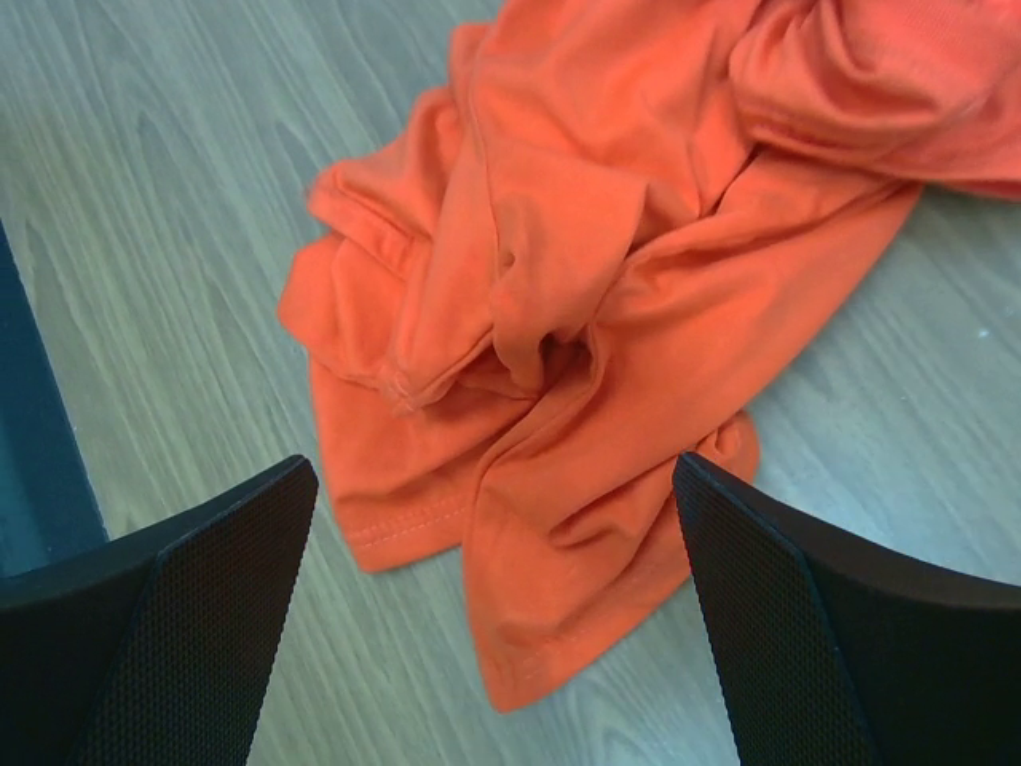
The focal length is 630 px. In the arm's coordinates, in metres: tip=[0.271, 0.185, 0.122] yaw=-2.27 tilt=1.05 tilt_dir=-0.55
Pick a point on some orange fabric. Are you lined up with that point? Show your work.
Orange fabric: at (547, 299)
Spot straight below the gripper: (556, 474)
Offset right in the image ~ 0.008 m
Offset up in the image ~ 0.051 m
Image right, in the arm's axes = (cos(yaw), sin(yaw)) = (cos(-2.27), sin(-2.27)) = (-0.644, -0.765)
Image up, in the arm's axes = (-sin(yaw), cos(yaw)) = (0.765, -0.644)
Move = offset right * image right + offset up * image up = 0.008 * (-0.644, -0.765) + 0.051 * (0.765, -0.644) = (0.034, -0.039) m
Target = tip + move = (0.271, 0.185) + (0.034, -0.039) = (0.305, 0.146) m
Distance to move = sqrt(0.034**2 + (-0.039)**2) = 0.052 m
Lined up (within 0.02 m)? 0.052 >= 0.02, so no
